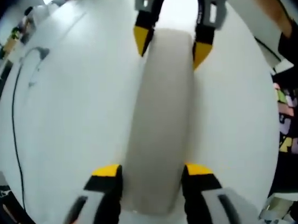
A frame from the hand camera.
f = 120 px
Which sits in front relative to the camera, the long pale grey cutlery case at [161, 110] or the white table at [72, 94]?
the long pale grey cutlery case
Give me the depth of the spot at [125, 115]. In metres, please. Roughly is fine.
0.13 m
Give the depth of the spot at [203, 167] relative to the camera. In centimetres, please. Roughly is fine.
9 cm
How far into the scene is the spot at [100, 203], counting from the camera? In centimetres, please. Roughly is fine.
5 cm
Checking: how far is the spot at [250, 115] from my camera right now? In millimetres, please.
129 mm
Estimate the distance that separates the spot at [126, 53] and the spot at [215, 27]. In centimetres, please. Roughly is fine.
13 cm
